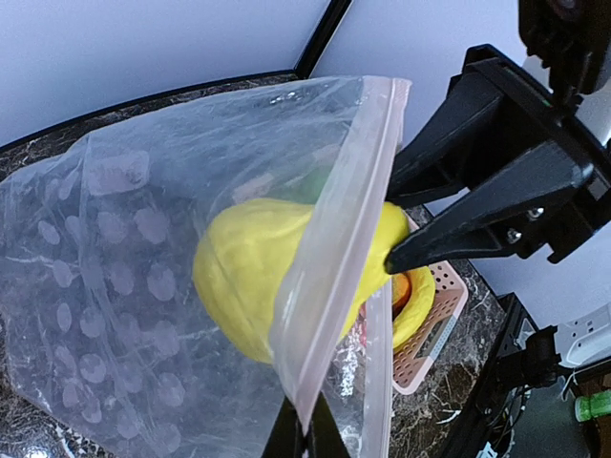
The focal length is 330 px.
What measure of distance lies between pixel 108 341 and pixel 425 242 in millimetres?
293

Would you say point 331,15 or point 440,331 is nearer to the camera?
point 440,331

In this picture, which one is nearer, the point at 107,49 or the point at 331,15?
the point at 107,49

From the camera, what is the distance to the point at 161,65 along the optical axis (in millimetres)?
470

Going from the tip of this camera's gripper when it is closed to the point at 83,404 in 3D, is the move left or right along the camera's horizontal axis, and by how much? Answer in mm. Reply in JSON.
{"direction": "left", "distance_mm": 198}

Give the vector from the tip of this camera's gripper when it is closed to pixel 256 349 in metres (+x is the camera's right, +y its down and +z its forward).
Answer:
(-0.017, -0.013, 0.016)

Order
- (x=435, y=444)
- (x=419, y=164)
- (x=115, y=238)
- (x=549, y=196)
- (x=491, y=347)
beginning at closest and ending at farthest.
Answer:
(x=549, y=196) → (x=419, y=164) → (x=115, y=238) → (x=435, y=444) → (x=491, y=347)

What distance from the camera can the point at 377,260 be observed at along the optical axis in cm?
11.0

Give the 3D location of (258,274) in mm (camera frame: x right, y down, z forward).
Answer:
(-13, 15, 110)

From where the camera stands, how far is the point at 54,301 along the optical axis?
0.267 meters

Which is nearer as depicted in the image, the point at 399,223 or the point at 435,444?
the point at 399,223

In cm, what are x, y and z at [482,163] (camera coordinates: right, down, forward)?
(8.9, -3.2, 13.9)

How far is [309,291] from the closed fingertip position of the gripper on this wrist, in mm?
37

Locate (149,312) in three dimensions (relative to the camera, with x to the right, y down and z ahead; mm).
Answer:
(-146, 81, 294)

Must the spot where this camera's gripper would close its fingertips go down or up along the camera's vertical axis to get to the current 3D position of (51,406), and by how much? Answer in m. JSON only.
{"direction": "down", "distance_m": 0.112}

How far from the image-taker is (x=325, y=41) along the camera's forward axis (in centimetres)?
67.4

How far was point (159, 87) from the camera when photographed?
50.5 cm

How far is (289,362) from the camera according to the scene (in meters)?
0.082

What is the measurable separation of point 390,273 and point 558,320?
734 millimetres

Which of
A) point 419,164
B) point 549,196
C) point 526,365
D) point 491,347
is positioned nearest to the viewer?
point 549,196

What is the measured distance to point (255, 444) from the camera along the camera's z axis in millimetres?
245

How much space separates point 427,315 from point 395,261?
1.238 feet

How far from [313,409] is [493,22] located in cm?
65.2

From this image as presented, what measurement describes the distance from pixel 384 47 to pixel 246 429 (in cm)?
70.1

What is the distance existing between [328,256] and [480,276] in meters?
0.634

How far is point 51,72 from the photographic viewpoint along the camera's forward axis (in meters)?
0.327

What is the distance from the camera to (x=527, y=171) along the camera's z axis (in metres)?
0.094
